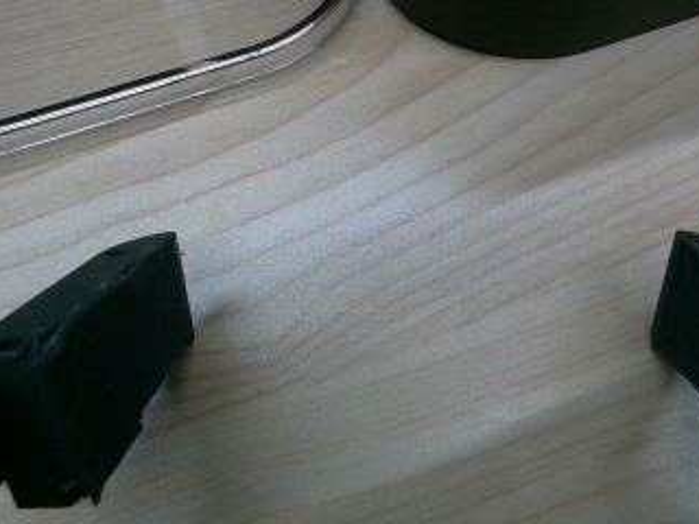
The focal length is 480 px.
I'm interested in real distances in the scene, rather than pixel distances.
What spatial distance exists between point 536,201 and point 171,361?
8.2 cm

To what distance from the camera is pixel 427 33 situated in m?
0.127

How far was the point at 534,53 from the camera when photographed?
12.0 cm

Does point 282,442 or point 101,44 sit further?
point 101,44

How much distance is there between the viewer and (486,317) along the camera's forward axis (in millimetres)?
97

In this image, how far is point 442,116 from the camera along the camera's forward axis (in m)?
0.116

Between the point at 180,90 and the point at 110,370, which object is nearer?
the point at 110,370

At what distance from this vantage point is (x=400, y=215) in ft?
0.350

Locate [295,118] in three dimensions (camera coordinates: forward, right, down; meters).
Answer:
(0.118, -0.013, -0.035)

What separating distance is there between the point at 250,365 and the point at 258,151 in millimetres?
51

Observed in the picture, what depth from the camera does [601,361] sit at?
0.302 ft

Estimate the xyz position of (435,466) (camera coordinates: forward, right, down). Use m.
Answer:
(0.087, 0.016, 0.038)

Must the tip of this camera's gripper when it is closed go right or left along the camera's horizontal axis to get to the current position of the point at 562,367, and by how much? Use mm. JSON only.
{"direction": "right", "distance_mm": 24}

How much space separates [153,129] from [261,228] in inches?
1.53

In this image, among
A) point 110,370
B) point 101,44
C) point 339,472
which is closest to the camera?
point 110,370

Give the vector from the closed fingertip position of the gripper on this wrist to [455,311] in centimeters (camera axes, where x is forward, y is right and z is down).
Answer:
(-1.2, 0.3, 0.8)

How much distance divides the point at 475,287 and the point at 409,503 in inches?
1.74

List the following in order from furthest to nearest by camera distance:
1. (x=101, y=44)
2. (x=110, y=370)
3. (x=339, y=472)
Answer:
(x=101, y=44) → (x=339, y=472) → (x=110, y=370)

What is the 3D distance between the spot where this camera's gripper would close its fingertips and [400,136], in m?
0.033

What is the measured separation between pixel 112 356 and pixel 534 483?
0.074 metres

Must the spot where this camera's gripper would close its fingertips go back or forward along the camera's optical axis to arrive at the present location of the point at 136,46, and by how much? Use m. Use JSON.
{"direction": "forward", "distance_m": 0.019}

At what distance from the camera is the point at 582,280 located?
0.324ft

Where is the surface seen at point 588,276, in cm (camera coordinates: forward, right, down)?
(9.9, 5.2, 0.3)

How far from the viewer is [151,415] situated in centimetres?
9.4

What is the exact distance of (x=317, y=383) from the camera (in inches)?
3.71

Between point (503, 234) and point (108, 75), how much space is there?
107 mm

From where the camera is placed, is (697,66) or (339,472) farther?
(697,66)
